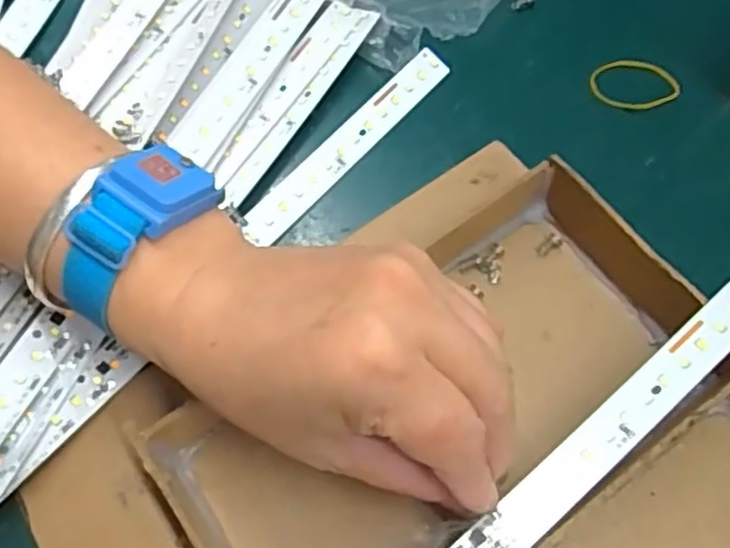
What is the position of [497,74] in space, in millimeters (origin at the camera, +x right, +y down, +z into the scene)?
(68, -103, 362)

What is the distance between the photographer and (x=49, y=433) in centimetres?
27.1

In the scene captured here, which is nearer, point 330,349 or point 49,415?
point 330,349

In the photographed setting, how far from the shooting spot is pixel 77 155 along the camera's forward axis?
234 mm

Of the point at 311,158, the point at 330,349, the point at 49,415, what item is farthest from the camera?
the point at 311,158

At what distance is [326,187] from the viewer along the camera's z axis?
0.33m

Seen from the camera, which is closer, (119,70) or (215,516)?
(215,516)

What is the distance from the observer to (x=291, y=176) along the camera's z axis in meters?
0.33

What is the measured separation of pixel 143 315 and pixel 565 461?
15.3cm

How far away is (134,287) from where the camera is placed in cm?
22.2

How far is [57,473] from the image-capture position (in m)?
0.27

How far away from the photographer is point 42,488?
0.890ft

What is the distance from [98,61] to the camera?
336 mm

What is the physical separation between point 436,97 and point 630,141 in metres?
0.10

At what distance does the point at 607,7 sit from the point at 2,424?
35.6cm

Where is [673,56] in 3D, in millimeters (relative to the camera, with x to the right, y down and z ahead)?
(164, -116, 372)

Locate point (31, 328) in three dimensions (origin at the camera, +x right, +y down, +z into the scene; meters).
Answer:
(-0.129, 0.021, 0.271)

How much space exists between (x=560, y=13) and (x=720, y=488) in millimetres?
250

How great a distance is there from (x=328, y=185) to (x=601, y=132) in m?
0.14

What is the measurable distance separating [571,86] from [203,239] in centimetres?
21.8

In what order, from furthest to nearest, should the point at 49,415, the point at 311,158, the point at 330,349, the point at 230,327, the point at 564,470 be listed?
the point at 311,158 > the point at 49,415 > the point at 564,470 > the point at 230,327 > the point at 330,349

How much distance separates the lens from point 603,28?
37.6 centimetres

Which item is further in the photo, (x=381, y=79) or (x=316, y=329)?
(x=381, y=79)
